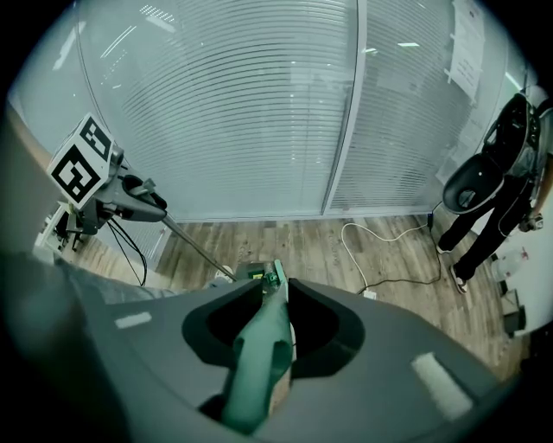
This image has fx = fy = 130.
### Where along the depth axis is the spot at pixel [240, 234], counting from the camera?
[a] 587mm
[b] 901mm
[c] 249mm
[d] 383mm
[b] 901mm

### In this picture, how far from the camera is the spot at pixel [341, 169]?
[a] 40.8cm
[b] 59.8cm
[b] 59.8cm

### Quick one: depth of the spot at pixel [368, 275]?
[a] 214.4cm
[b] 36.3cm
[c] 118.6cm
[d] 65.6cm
[d] 65.6cm

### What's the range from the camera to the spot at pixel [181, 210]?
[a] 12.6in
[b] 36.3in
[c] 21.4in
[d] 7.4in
[b] 36.3in

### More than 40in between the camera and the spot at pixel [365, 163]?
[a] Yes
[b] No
[b] No

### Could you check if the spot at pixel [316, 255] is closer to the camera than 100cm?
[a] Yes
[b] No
[a] Yes

